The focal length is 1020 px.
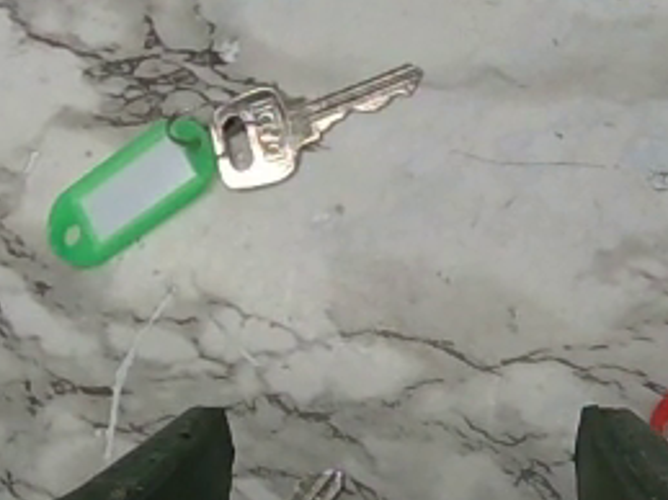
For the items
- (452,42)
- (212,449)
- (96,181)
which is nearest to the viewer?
(212,449)

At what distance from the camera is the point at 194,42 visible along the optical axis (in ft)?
0.870

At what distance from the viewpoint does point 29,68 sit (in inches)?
11.07

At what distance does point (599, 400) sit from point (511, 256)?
0.037 m

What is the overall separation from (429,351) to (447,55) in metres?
0.071

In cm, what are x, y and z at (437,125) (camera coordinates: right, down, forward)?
(2.4, -2.9, 23.6)

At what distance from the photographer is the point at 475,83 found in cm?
23.5

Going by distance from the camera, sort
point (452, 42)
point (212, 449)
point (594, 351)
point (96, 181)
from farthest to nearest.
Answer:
point (96, 181), point (452, 42), point (594, 351), point (212, 449)

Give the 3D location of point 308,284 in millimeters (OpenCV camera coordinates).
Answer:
(-5, 8, 236)

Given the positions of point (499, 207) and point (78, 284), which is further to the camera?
point (78, 284)

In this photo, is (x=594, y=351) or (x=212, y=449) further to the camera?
(x=594, y=351)

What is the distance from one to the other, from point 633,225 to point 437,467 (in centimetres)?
6.7

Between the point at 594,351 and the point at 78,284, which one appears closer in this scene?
the point at 594,351

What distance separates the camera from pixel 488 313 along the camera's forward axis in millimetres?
219

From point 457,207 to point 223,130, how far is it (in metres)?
0.063

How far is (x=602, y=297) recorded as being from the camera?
0.211m

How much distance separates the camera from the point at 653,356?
204mm

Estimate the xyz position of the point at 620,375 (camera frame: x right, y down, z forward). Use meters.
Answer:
(0.060, 0.026, 0.206)

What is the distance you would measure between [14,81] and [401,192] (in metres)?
0.114

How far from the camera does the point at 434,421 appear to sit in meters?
0.217

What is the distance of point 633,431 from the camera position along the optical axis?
0.411ft

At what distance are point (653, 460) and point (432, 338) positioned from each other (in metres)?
0.110

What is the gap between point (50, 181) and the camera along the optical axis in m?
0.269
